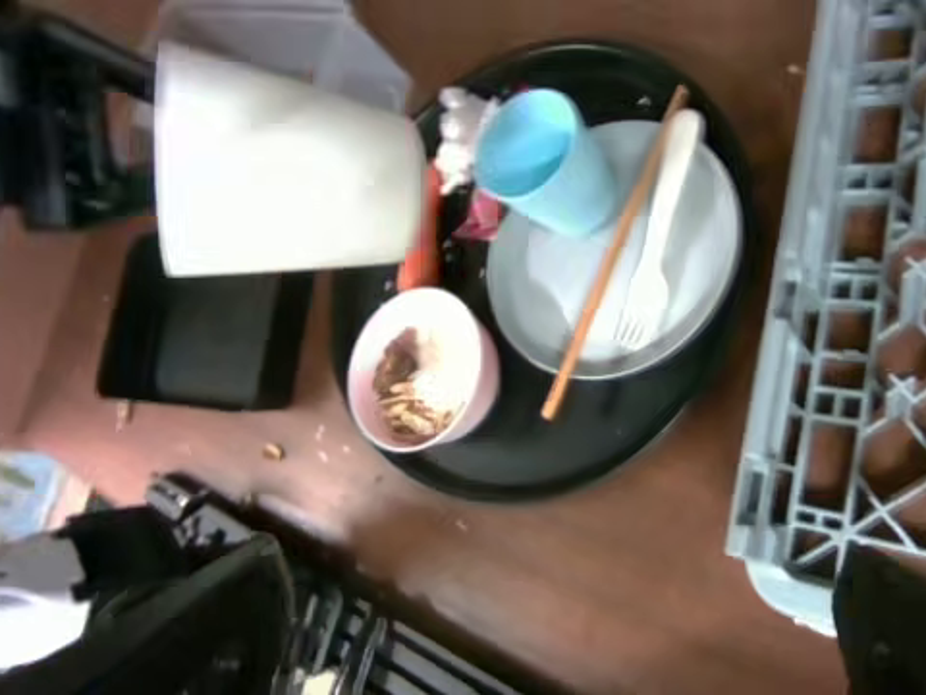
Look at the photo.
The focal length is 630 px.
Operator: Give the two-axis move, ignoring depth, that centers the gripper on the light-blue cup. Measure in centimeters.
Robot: 1.1 left; 1.0 up
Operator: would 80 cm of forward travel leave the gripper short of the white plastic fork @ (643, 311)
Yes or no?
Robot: No
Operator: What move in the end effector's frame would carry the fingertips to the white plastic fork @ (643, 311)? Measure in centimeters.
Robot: 5.8 right; 8.4 down; 32.4 forward
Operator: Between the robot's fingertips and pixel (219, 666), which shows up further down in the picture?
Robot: Pixel (219, 666)
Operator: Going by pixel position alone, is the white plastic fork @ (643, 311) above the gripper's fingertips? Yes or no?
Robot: Yes
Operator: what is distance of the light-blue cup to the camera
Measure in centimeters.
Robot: 41.6
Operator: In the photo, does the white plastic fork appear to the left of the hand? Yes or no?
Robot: No
